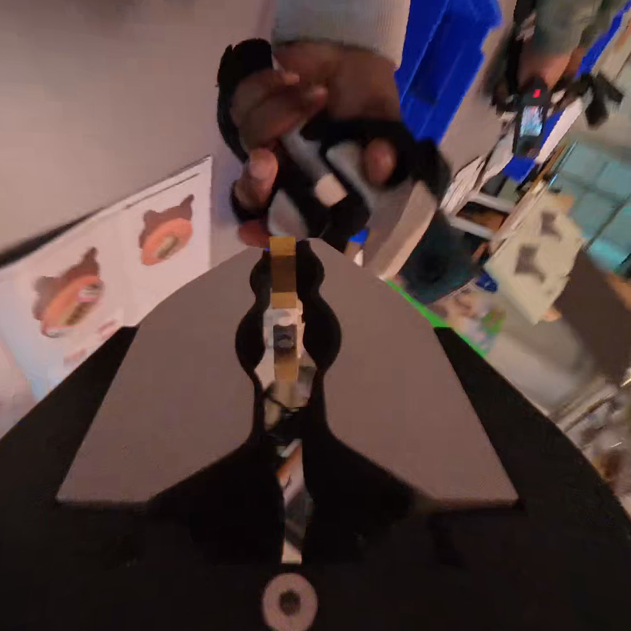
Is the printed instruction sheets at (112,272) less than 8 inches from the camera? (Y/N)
N
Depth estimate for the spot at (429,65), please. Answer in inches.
The depth is 20 inches.
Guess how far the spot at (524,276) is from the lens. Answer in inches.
About 42 inches.
